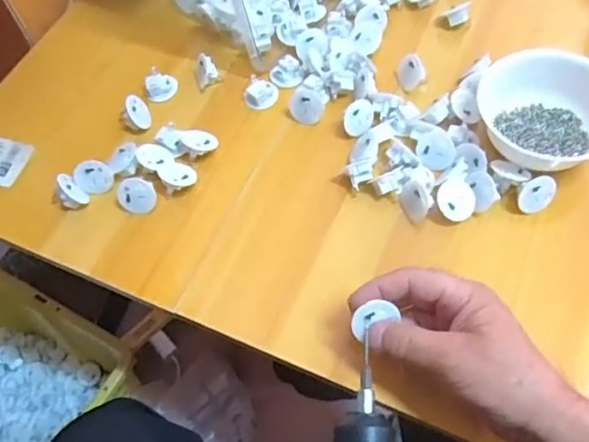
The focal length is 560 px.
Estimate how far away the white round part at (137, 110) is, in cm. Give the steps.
Edges: (136, 95), (136, 130)
Actual span ~ 3.3 cm
Apparent span = 130 - 95 = 35 px
Depth = focal length * actual span / apparent span = 560 * 3.3 / 35 = 52.8 cm
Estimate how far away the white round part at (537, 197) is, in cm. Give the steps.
Edges: (517, 194), (555, 194)
Actual span ~ 3.1 cm
Apparent span = 555 - 517 = 38 px
Depth = focal length * actual span / apparent span = 560 * 3.1 / 38 = 45.7 cm
